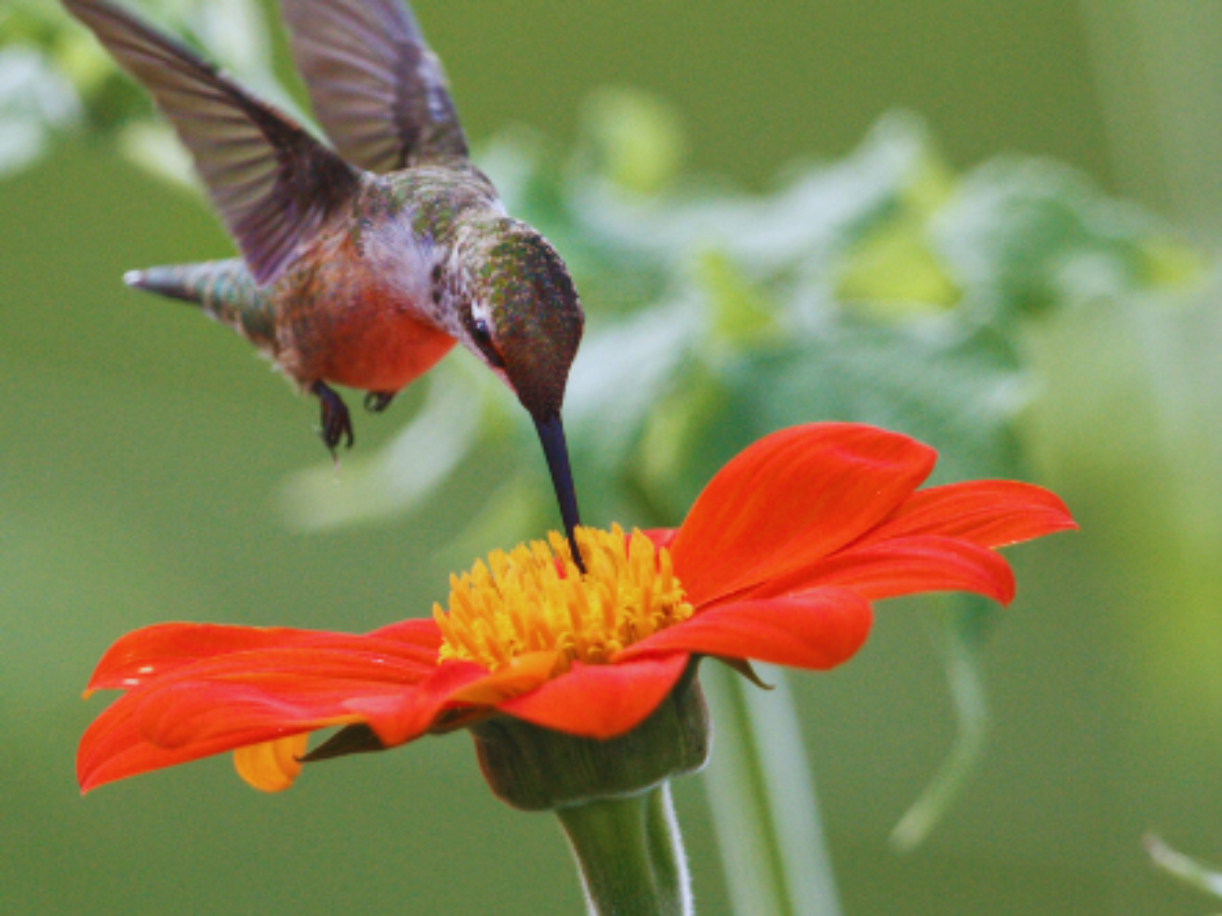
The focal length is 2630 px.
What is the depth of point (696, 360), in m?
0.266
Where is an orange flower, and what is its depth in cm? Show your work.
Pixel: (591, 622)
Opposite edges: (78, 754), (1055, 498)
Span in pixels = √((1055 − 78)² + (754 − 498)²) = 1010 px
Real span ≈ 7.4 cm
Depth = focal length × real span / span in pixels = 2630 × 7.4 / 1010 = 19.3 cm
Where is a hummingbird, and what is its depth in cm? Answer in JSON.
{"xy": [351, 202], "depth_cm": 20.3}
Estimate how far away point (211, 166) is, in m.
0.205
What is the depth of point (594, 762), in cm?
18.8
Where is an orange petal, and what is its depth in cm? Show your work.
Pixel: (257, 702)
Opposite edges: (78, 749), (478, 669)
Span in pixels = √((478 − 78)² + (749 − 669)²) = 408 px
Real span ≈ 2.8 cm
Depth = focal length × real span / span in pixels = 2630 × 2.8 / 408 = 18.0 cm
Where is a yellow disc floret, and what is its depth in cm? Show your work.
Pixel: (561, 600)
Opposite edges: (437, 624), (677, 580)
Span in pixels = √((677 − 437)² + (624 − 580)²) = 244 px
Real span ≈ 1.8 cm
Depth = focal length × real span / span in pixels = 2630 × 1.8 / 244 = 19.4 cm
